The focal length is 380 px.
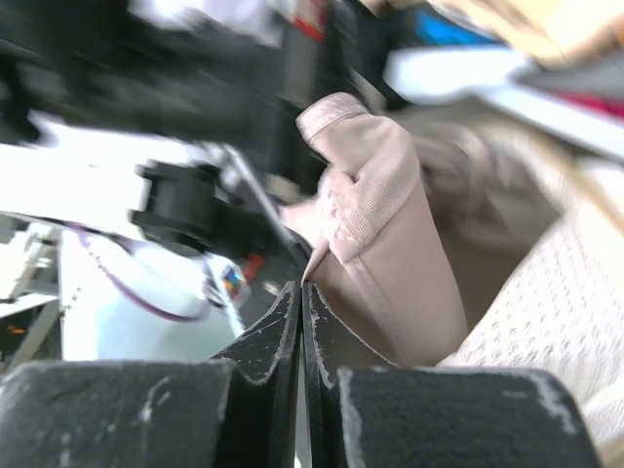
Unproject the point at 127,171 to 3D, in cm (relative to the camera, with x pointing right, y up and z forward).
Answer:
(-17.6, 6.3, 36.1)

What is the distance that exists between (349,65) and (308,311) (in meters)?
0.134

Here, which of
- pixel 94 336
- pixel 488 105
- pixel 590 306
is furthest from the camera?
pixel 94 336

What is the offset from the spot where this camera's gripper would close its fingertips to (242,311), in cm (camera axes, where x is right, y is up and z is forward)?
(-7.9, -6.8, 30.3)

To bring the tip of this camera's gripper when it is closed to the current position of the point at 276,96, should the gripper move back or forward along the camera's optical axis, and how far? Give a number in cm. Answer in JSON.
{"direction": "forward", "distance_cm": 2.3}

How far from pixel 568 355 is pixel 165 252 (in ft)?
1.957

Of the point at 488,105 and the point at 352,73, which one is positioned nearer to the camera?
the point at 352,73

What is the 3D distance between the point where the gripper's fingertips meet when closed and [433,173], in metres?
0.076

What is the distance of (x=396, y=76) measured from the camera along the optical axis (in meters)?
0.225

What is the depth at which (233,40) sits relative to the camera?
178 mm

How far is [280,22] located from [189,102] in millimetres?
55

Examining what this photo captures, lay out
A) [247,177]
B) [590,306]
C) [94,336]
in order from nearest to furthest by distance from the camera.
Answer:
[590,306] → [247,177] → [94,336]

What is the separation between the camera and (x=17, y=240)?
1081 mm

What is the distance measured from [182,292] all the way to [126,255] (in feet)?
0.753

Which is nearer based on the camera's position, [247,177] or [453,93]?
[453,93]

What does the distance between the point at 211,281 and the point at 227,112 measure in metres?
0.366

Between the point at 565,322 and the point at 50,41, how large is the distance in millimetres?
205

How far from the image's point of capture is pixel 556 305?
122mm

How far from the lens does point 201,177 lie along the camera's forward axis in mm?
378

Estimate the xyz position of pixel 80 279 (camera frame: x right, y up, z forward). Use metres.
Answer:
(-0.510, -0.093, 0.834)

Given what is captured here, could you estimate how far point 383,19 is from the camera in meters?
0.235

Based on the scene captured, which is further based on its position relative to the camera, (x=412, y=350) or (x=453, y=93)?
(x=453, y=93)

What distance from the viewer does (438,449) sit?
1.19 inches

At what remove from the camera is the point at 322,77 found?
18.0cm

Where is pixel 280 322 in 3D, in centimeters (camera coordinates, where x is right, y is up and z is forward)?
(-0.8, -2.2, 10.0)

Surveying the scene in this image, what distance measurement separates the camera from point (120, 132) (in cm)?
19.2

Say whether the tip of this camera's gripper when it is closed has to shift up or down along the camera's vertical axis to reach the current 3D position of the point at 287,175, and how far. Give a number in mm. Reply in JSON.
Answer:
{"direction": "up", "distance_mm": 50}
